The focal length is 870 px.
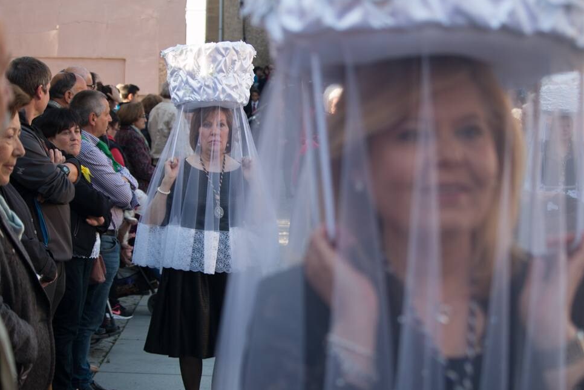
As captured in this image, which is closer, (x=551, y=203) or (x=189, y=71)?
(x=551, y=203)

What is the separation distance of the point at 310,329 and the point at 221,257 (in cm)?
293

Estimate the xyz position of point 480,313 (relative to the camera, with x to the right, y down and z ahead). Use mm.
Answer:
(387, 244, 1768)

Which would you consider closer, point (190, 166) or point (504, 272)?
point (504, 272)

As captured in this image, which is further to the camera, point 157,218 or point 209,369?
point 209,369

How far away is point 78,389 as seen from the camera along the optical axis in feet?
17.4

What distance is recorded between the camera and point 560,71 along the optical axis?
5.73 ft

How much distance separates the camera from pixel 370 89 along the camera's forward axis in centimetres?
173

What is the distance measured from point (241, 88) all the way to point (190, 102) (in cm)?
29

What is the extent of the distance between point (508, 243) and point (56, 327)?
3.63 metres

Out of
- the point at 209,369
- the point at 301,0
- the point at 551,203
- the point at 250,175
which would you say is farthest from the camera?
the point at 209,369

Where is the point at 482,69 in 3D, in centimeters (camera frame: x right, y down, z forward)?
(39, -26, 176)

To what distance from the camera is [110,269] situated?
5.68 m

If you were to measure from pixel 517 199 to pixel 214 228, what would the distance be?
9.79ft

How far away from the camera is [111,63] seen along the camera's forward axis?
50.7 ft

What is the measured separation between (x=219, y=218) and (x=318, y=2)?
3207 mm

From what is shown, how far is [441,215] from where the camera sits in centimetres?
173

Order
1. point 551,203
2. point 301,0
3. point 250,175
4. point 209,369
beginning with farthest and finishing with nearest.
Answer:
point 209,369
point 250,175
point 551,203
point 301,0

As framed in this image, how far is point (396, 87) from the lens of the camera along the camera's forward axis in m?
1.72

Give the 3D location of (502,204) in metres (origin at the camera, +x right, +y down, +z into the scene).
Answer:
(0.44, 0.02, 1.79)

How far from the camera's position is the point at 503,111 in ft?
5.91

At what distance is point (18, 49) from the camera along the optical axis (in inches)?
598

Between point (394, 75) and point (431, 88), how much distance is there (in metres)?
0.08
